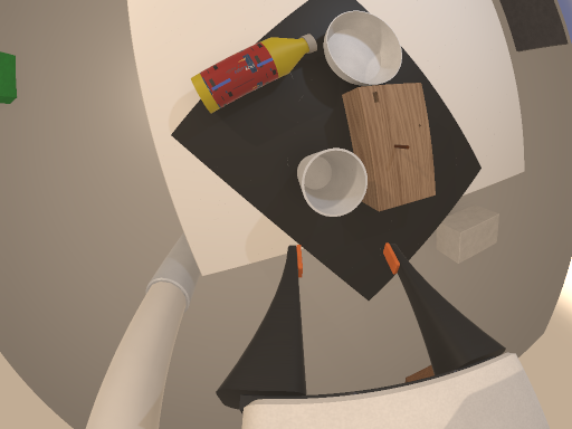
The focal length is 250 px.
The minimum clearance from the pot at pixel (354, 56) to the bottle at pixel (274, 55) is 12 millimeters.
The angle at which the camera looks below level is 72 degrees.
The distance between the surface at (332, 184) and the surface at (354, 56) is 229 millimeters.
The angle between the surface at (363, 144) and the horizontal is 90 degrees.
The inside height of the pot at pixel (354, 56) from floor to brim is 50 millimeters.
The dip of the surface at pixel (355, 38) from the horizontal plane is 0 degrees.
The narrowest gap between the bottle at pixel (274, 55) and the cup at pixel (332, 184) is 125 millimeters.
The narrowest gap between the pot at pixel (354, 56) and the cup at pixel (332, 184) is 118 millimeters.
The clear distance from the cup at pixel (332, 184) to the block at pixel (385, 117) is 34 millimeters.
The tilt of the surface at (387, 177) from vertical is 90 degrees.
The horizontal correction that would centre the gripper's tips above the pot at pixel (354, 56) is 250 millimeters.
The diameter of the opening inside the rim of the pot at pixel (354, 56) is 127 millimeters.
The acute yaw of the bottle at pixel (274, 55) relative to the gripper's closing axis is 28 degrees.
